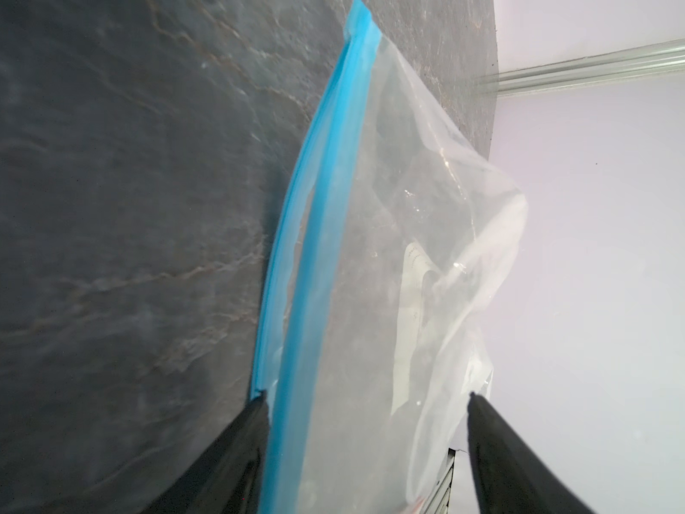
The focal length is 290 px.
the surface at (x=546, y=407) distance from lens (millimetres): 466
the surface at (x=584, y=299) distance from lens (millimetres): 467
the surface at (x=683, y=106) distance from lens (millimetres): 441
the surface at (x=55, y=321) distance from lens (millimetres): 68
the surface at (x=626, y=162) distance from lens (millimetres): 471
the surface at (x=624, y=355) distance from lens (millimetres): 429
